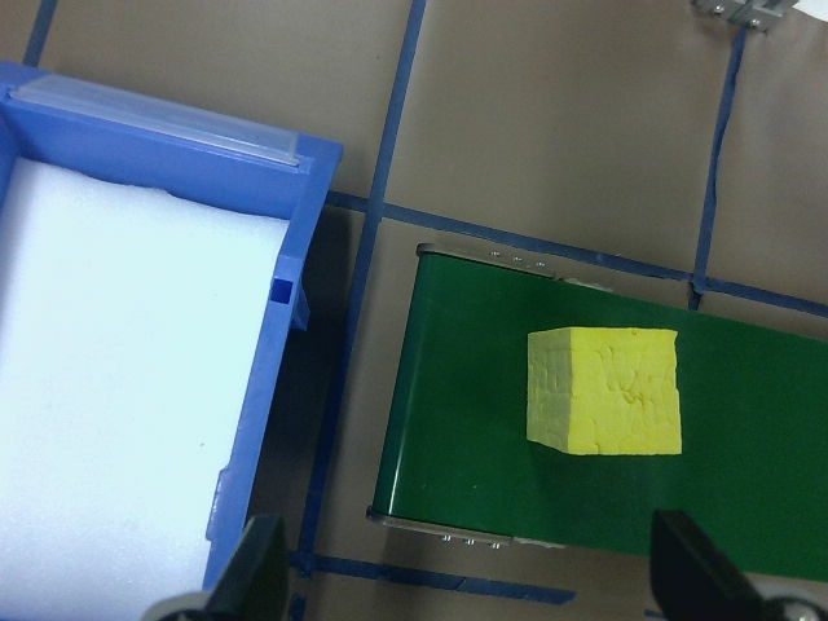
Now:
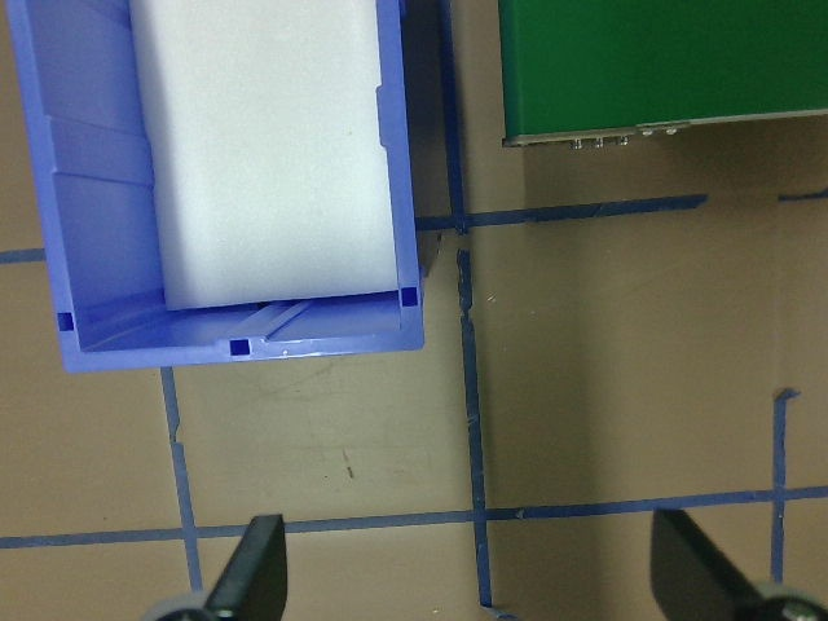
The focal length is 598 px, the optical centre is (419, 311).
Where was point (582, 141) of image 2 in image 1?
[453, 538]
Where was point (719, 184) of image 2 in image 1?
[588, 585]
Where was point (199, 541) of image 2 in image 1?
out of view
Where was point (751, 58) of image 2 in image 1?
[635, 495]
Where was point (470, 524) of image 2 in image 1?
out of view
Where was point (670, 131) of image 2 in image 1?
[546, 546]
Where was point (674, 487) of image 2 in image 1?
out of view
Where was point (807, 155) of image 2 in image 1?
hidden
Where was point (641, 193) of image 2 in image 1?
[507, 576]
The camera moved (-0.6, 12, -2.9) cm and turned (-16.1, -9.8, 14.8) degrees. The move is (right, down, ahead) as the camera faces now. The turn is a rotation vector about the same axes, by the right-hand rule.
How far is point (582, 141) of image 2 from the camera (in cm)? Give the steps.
Match in image 1: (453, 538)
Lens distortion: small
With the camera's turn undone = (453, 538) rotated by (16.1, 9.8, -14.8) degrees = (587, 337)
Shift in y = 337 - 141 = 196 px
Pixels from centre = 337 - 311 = 26 px
Depth = (focal length · move down - pixels from centre · move ahead) / shift = (598 · 12 - 26 · (-2.9)) / 196 = (7176 - (-75.4)) / 196 = 7251.4 / 196 = 37.0 cm
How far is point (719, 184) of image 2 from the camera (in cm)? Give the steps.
Match in image 1: (588, 585)
Lens distortion: small
With the camera's turn undone = (588, 585) rotated by (16.1, 9.8, -14.8) degrees = (732, 351)
Shift in y = 351 - 184 = 167 px
Pixels from centre = 351 - 311 = 40 px
Depth = (focal length · move down - pixels from centre · move ahead) / shift = (598 · 12 - 40 · (-2.9)) / 167 = (7176 - (-116)) / 167 = 7292 / 167 = 43.7 cm
